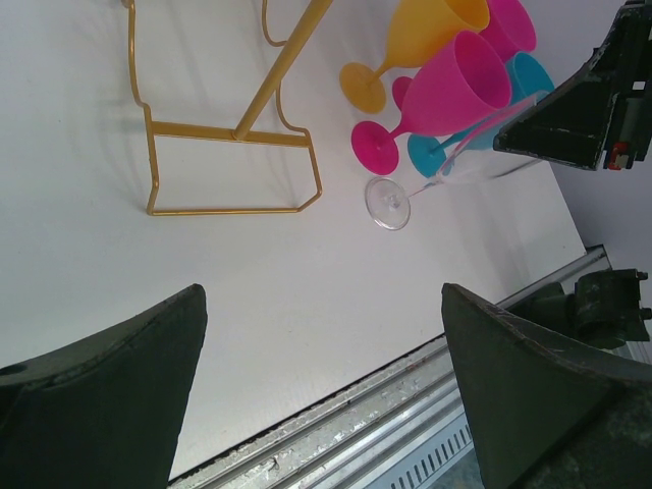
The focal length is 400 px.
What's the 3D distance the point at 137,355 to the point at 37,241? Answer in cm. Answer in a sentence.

A straight line from the point at 137,355 to the point at 37,241 would be 26.1 cm long.

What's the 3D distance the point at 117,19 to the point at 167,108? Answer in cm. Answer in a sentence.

A straight line from the point at 117,19 to the point at 167,108 would be 9.6 cm long.

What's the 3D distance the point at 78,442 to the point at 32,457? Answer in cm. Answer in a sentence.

A straight line from the point at 78,442 to the point at 32,457 would be 0.9 cm long.

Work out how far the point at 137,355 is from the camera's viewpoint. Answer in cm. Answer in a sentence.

The range from the camera to the point at 137,355 is 9.4 cm.

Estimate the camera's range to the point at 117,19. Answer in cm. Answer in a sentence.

From the lens, the point at 117,19 is about 37.0 cm away.

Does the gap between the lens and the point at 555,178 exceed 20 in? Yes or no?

yes

